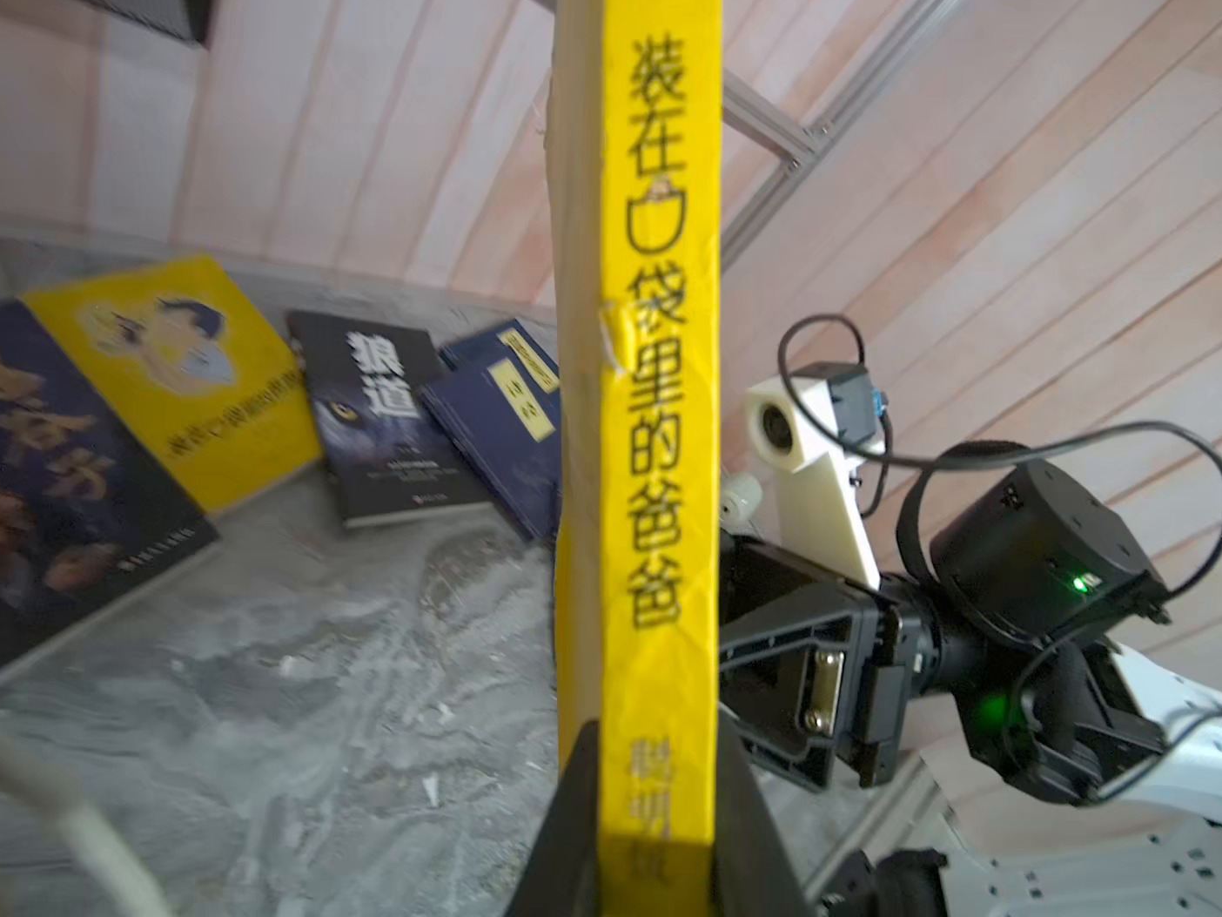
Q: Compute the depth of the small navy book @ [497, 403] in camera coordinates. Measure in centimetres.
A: Approximately 63 cm.
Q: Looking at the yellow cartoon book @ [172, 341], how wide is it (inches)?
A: Approximately 5 in.
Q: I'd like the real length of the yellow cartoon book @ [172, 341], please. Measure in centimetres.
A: Approximately 21 cm.
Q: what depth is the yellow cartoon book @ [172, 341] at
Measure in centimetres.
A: Approximately 47 cm.
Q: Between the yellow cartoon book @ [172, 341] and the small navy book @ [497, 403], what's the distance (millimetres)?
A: Approximately 273 mm.
